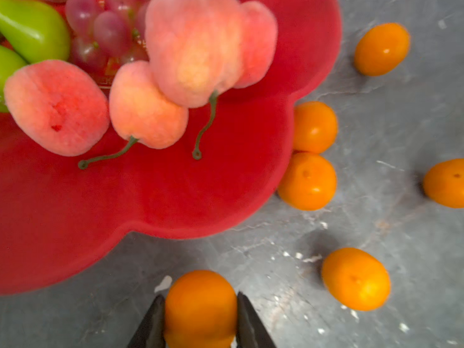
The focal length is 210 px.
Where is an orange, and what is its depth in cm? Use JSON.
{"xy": [355, 277], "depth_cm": 11.5}
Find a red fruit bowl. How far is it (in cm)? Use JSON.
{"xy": [9, 218], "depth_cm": 8.5}
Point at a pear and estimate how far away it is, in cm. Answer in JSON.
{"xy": [30, 23], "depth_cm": 10.4}
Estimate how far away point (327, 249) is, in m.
0.144
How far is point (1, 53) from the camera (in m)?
0.102
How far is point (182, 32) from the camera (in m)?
0.071
